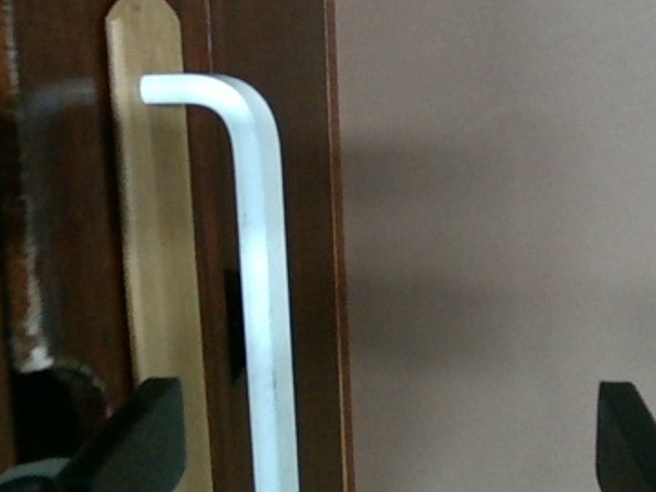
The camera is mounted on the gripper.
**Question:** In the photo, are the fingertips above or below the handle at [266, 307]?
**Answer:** below

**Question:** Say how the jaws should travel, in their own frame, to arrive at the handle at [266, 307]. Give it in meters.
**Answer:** left 0.032, up 0.021 and forward 0.018

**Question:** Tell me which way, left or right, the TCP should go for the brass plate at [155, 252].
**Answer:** left

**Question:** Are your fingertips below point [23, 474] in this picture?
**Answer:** no

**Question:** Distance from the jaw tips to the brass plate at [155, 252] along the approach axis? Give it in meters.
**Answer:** 0.035

